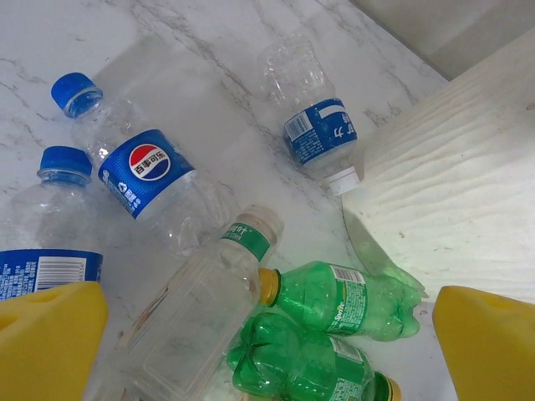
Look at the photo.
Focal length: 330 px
To bring the blue label at (x=145, y=164) to the middle of the view, should the image content be dragged right or left?
A) left B) right
Answer:
B
Approaching the green Sprite bottle at (x=285, y=361) to sweep it apart from the blue label at (x=145, y=164): come at it from the left or right, in camera terms?
A) right B) left
Answer:
B
